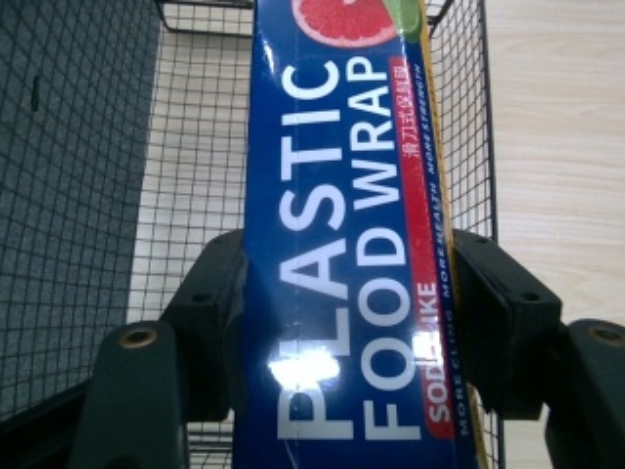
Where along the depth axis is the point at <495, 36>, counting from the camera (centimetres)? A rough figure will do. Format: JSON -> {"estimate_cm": 42}
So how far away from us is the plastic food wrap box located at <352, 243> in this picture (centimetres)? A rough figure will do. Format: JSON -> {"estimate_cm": 9}
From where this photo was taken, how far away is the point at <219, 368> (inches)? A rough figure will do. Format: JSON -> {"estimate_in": 3}
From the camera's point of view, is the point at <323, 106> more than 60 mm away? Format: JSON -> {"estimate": true}
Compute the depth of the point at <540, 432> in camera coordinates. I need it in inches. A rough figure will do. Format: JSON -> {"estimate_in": 14}
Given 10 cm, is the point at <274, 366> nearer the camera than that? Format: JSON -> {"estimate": true}
